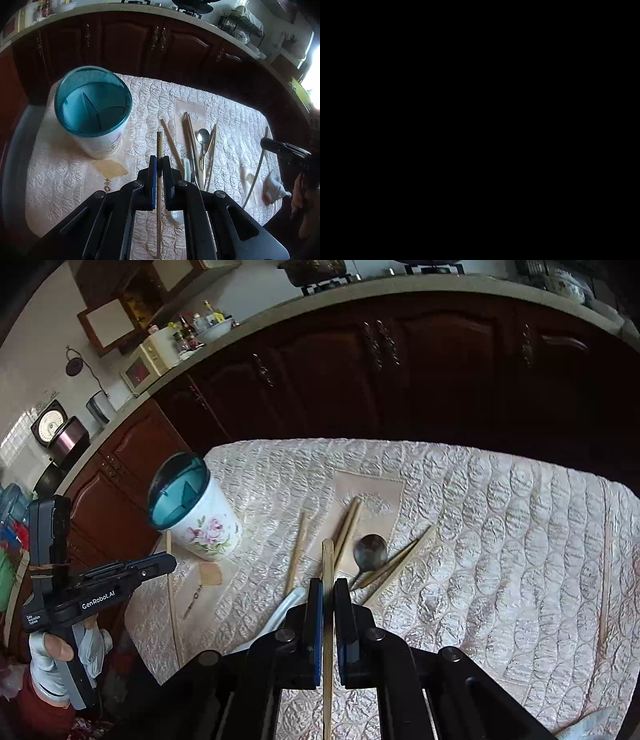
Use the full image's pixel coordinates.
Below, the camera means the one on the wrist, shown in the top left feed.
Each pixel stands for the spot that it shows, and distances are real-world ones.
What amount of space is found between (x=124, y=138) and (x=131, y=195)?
213mm

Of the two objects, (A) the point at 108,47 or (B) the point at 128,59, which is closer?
(A) the point at 108,47

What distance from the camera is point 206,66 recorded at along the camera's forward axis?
0.736 metres

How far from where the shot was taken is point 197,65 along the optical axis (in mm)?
727

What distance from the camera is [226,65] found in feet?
2.348

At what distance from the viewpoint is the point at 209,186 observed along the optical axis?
24.4cm

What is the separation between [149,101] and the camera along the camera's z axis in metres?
0.324

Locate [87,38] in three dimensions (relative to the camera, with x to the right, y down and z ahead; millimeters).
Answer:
(-411, -539, 471)

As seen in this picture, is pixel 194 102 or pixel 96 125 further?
pixel 194 102

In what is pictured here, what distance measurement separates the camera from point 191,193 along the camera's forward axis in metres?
0.069

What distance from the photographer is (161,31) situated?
20.74 inches

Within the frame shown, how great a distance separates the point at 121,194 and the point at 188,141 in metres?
0.255

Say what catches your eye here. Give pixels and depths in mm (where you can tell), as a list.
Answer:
- wooden chopstick (159, 146)
- floral utensil holder (94, 112): 193 mm
- white ceramic spoon (187, 168): 253 mm
- gold fork (202, 166): 268 mm
- pink quilted cloth (230, 120): 374 mm
- metal spoon (203, 136): 313 mm

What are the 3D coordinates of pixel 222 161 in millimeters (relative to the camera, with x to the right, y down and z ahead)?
(174, 82, 294)

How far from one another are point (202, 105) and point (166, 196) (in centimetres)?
33.2

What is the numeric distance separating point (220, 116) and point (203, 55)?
1.791ft

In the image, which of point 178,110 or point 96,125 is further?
point 178,110

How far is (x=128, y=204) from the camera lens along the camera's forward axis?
0.198 feet
